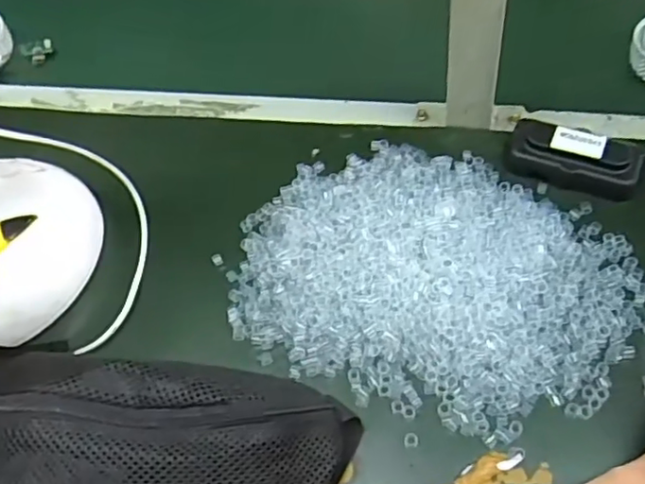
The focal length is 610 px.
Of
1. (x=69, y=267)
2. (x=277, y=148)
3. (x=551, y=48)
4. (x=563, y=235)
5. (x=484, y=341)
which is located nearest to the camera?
(x=484, y=341)

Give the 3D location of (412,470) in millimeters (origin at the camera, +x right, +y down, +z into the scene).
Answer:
(60, 151, 395)

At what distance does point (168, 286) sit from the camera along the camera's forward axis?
501mm

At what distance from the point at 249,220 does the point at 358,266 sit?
111 mm

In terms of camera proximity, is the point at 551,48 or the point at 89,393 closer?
the point at 89,393

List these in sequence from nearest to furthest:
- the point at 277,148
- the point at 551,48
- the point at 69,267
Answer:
1. the point at 69,267
2. the point at 277,148
3. the point at 551,48

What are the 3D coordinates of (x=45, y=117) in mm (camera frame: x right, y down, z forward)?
(-276, -123, 637)

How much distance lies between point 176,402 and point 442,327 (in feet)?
0.609

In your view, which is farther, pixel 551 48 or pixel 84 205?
pixel 551 48

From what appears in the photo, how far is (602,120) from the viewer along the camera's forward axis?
1.812 feet

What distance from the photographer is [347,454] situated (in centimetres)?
40.0

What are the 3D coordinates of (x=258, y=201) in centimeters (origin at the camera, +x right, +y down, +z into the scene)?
(-5.4, -3.4, 53.1)

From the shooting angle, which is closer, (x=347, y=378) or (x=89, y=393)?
(x=89, y=393)

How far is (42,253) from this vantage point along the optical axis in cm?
50.4

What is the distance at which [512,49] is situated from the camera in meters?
1.015

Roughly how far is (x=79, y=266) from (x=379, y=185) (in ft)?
0.839

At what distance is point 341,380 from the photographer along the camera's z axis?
434 millimetres

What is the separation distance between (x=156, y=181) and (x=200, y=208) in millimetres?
55

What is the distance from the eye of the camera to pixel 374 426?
41.4 centimetres

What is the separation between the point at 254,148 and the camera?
0.573m

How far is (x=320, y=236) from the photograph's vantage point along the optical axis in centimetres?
49.0

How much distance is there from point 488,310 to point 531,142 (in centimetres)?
16.6

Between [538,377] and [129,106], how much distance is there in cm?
47.5
